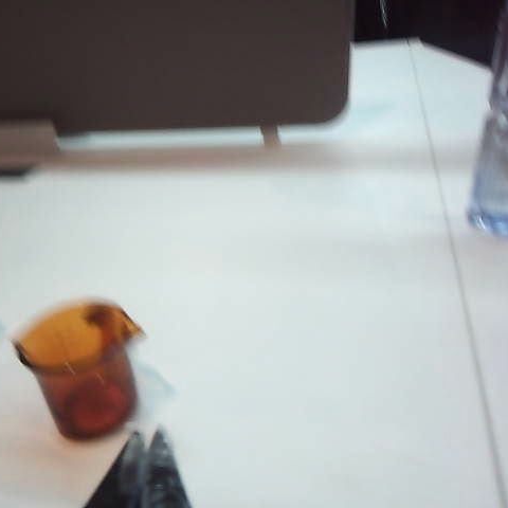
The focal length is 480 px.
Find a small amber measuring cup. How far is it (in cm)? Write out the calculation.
Position in the image: (74, 351)
Endpoints: (60, 309), (123, 422)
Apparent size = √((123 − 60)² + (422 − 309)²) = 129 px
Real size ≈ 7.4 cm
Distance = focal length × real size / apparent size = 480 × 7.4 / 129 = 27.5 cm
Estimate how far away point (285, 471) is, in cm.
24.0
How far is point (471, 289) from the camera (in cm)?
34.4
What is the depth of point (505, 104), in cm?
35.6
